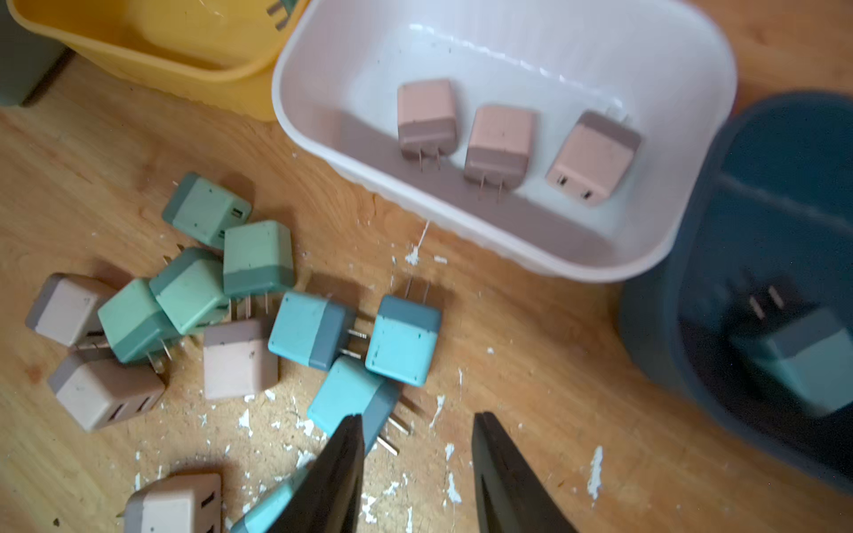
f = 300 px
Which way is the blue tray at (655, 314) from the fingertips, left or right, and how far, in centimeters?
11.4cm right
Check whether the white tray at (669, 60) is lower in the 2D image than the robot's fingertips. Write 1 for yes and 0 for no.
0
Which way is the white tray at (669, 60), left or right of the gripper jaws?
right
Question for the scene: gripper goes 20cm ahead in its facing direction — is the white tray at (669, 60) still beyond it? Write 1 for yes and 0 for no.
0
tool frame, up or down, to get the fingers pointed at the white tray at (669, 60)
up
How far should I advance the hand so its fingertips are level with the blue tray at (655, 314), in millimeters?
~56mm
